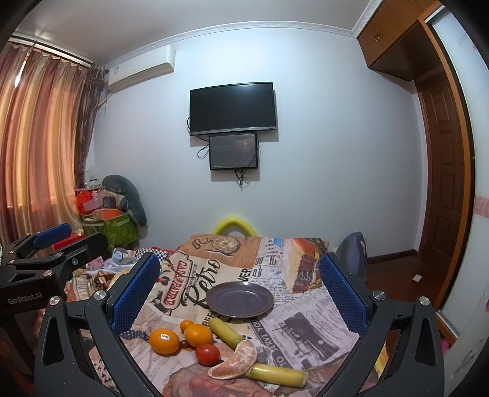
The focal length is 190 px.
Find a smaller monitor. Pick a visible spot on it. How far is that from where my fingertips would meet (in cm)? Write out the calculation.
Where the fingertips would meet: pixel (240, 254), depth ≈ 12.9 cm
Smaller monitor: pixel (229, 151), depth ≈ 145.9 cm
Forward = object depth - fingertip depth = 145.9 - 12.9 = 133.0 cm
Right of the fingertips ≈ -7.4 cm
Down from the fingertips ≈ -44.2 cm
Distance = √(forward² + right² + down²) = √(133.0² + (-7.4)² + (-44.2)²) = 140.3 cm
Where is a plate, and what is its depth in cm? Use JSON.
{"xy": [235, 299], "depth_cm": 50.3}
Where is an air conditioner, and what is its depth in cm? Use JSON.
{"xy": [156, 62], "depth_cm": 133.0}
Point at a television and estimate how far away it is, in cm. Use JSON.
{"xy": [245, 106], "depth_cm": 139.4}
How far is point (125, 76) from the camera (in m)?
1.386
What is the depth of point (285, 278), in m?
0.597
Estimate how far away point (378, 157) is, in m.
1.372
